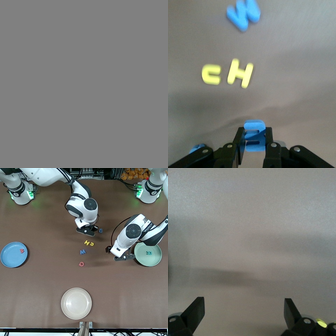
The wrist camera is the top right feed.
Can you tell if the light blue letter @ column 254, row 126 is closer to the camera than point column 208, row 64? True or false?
true

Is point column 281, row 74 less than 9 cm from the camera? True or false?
false

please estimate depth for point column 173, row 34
roughly 19.0 cm

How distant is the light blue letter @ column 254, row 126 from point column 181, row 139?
roughly 13.9 cm

